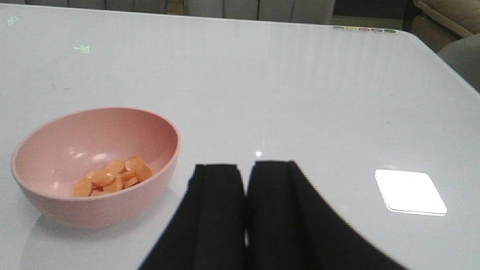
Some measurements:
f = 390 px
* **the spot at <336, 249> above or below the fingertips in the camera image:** below
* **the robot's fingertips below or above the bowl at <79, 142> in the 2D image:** below
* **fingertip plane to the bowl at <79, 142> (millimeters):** 230
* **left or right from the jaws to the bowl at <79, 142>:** left
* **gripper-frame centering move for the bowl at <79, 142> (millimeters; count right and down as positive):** -151, 110
